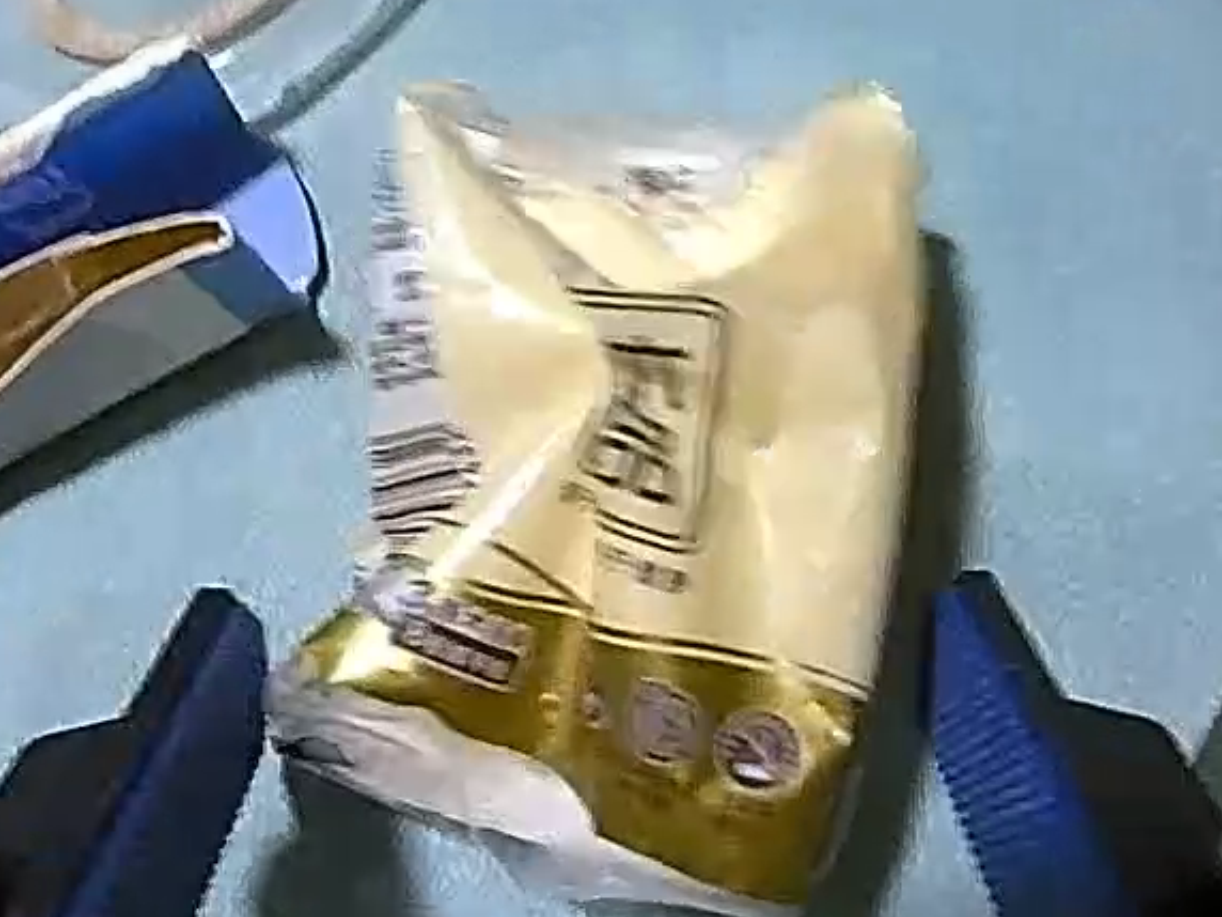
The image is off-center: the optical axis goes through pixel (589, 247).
Relative to the camera, what is the 3D location of the yellow wrapper? Give three values in centimetres along the axes x right, y up, z backward. (0.3, -0.7, -10.5)
